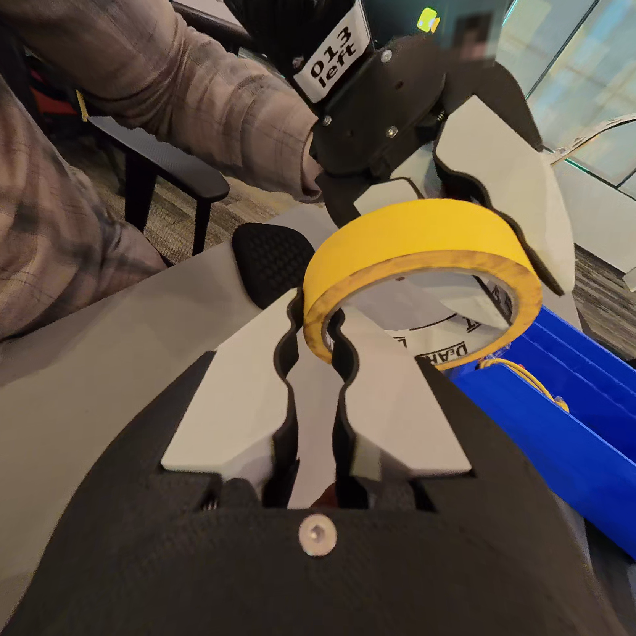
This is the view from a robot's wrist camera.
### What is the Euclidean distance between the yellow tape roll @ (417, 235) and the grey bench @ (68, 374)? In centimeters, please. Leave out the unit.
29.8

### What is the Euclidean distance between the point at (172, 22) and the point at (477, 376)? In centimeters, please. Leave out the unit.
46.9

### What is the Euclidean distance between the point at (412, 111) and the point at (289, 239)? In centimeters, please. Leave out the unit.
34.6

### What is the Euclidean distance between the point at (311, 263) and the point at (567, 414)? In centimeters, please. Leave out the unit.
32.8

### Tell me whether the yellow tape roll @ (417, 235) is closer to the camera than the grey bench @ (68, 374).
yes

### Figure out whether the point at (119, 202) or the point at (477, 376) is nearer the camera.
point at (477, 376)

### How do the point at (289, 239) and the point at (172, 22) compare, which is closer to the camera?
point at (172, 22)

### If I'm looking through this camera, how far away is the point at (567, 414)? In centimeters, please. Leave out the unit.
30.6

